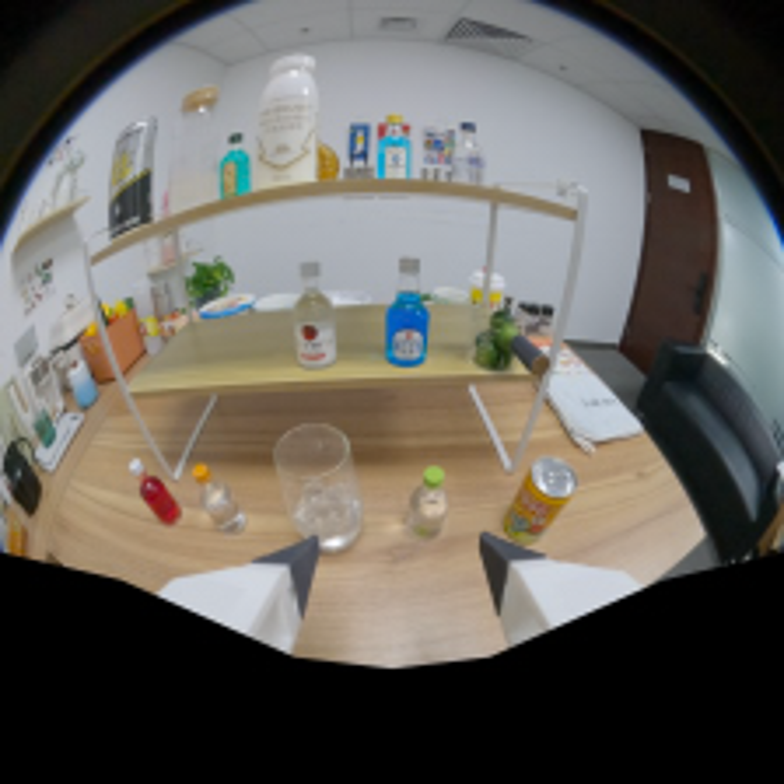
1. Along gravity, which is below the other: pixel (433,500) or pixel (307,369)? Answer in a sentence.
It's pixel (433,500).
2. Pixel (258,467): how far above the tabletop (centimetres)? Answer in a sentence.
Its height is 0.0 cm.
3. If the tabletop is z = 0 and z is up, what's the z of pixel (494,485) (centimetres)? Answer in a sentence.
Its height is 0.0 cm.
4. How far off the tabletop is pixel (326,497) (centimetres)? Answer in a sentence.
Its height is 10.9 cm.
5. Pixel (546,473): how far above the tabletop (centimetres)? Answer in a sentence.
It's 9.5 cm up.
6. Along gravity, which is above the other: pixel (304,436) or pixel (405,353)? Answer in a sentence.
Pixel (405,353) is higher.
